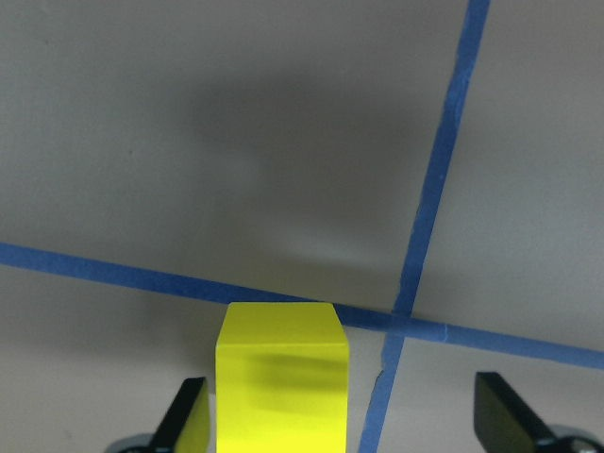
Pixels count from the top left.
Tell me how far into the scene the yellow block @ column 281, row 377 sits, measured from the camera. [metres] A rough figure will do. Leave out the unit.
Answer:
0.16
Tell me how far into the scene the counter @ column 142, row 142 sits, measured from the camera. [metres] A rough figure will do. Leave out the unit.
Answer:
0.19
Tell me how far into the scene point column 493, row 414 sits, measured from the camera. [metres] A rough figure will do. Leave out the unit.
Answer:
0.13
